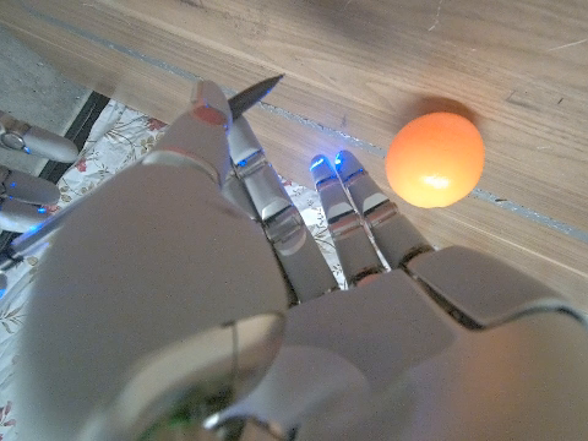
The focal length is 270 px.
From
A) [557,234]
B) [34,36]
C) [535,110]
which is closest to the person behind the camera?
[535,110]

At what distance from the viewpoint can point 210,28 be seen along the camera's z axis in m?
0.286

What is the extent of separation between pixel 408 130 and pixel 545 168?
12.9 centimetres

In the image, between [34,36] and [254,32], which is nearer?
[254,32]

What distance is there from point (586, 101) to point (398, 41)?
0.404ft

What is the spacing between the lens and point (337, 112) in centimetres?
30.2

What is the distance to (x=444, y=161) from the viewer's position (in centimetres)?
19.8

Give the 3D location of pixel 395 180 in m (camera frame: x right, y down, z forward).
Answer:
(0.087, -0.031, 0.229)

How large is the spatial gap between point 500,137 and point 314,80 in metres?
0.175

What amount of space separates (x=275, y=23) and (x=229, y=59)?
10.0cm

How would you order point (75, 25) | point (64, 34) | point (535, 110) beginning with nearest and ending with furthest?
1. point (535, 110)
2. point (75, 25)
3. point (64, 34)

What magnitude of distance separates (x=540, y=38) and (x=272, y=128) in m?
0.331

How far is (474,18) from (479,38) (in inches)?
0.48

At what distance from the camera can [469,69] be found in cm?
18.0

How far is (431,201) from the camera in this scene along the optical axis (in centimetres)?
22.1

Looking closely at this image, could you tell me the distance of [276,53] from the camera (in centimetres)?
26.9

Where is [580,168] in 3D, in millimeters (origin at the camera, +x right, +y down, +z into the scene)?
(232, -39, 203)

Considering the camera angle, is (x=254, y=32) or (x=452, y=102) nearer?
(x=452, y=102)

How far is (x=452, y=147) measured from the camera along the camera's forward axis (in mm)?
196

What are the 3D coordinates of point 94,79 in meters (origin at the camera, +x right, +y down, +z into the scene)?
(-0.423, -0.278, 0.635)

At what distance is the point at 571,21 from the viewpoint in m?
0.131

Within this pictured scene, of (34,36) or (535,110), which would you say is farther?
(34,36)

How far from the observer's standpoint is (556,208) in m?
0.257
